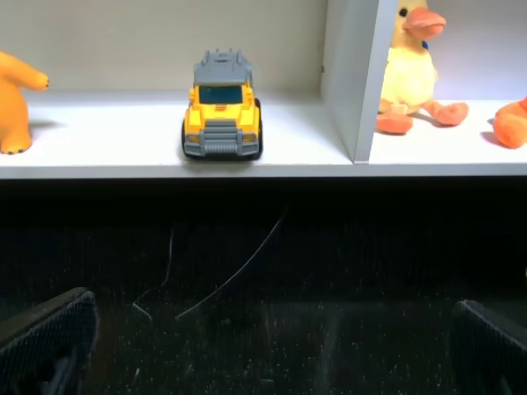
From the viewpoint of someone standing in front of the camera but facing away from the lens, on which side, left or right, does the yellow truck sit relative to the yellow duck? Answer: left
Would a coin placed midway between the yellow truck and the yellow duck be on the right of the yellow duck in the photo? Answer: no
